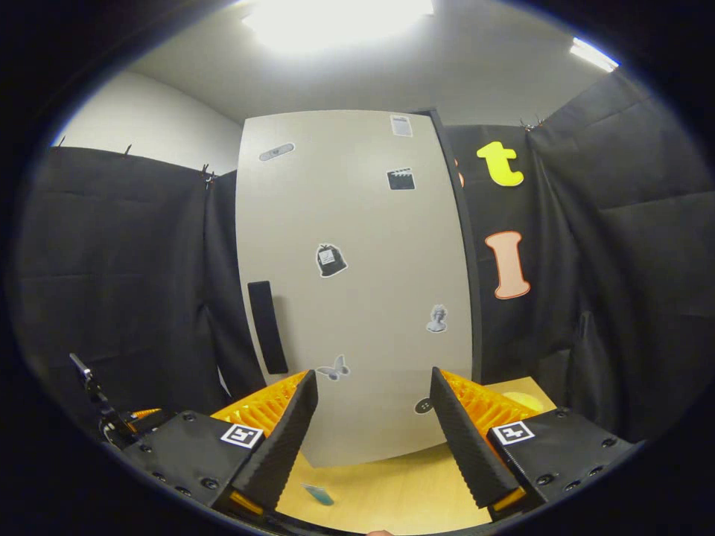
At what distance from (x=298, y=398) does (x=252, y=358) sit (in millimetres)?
933

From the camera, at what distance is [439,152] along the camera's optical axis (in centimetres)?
32.7

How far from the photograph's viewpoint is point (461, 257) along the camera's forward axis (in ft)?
1.09

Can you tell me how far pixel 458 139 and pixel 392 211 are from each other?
80.2 cm

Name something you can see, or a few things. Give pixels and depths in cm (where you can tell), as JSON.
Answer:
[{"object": "table", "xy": [400, 491]}, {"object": "door", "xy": [355, 283], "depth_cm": 33.1}]

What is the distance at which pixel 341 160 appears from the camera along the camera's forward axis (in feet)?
1.09

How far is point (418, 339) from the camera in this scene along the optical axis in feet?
1.10

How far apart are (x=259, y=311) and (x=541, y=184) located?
1022 millimetres

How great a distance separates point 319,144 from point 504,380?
1005 millimetres

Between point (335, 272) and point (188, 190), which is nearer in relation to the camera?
point (335, 272)

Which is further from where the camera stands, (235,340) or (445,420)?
(235,340)

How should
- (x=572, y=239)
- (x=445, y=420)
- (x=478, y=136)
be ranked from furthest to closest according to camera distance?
(x=478, y=136) → (x=572, y=239) → (x=445, y=420)

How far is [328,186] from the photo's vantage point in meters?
0.33

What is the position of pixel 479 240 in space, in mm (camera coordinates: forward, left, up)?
(765, -425, 113)

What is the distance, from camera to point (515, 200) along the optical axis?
733 mm

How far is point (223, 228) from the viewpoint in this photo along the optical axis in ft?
3.00

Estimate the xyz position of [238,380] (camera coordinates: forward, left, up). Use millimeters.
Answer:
(877, 540, -561)

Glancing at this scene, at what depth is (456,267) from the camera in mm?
334
